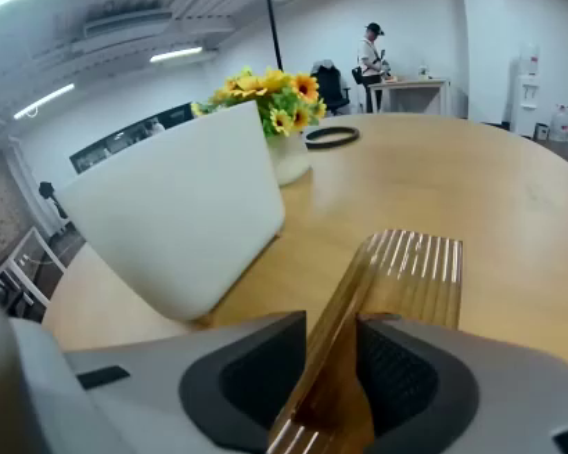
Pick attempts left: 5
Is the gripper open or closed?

Partly open

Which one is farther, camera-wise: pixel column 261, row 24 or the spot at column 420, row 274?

In terms of distance to the camera, between pixel column 261, row 24 and the spot at column 420, row 274 the larger belongs to pixel column 261, row 24.

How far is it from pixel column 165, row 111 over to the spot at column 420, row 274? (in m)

Taking depth into account, pixel column 165, row 111 and the spot at column 420, row 274 are 6.051 m apart.

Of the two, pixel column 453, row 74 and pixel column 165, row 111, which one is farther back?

Of pixel column 453, row 74 and pixel column 165, row 111, the more remote from the camera is pixel column 165, row 111.

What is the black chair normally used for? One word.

Sitting

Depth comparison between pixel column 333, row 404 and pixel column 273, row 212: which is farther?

Of the pair pixel column 333, row 404 and pixel column 273, row 212, the one farther out is pixel column 273, row 212.

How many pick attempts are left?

There are 5 pick attempts left.

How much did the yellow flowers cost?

Can't tell from the photo

